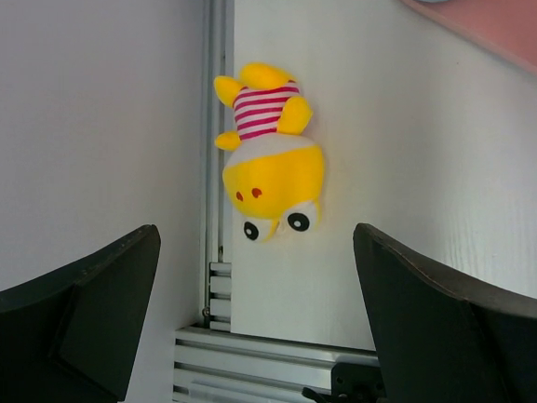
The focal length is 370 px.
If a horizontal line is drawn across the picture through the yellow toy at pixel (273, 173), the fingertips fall below it.
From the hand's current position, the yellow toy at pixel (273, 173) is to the right.
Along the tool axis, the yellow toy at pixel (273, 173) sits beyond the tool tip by 16.5 cm.
